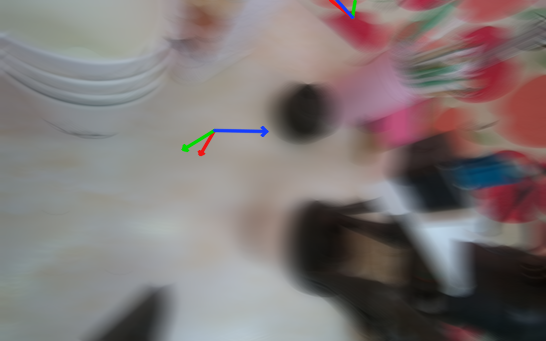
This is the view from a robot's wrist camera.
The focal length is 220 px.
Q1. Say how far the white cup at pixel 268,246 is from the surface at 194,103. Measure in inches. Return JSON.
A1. {"answer_in": 7.8}

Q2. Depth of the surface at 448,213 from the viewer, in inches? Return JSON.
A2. {"answer_in": 4.6}

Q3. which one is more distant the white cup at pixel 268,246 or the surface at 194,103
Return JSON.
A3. {"answer": "surface at 194,103"}

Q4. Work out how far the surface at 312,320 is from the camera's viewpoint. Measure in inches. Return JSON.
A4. {"answer_in": 13.8}

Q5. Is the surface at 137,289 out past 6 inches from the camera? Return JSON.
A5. {"answer": true}

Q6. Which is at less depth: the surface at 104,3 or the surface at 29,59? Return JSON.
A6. {"answer": "surface at 29,59"}

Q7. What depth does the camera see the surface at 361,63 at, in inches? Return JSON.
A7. {"answer_in": 16.5}

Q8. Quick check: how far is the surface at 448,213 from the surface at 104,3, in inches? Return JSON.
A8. {"answer_in": 9.9}

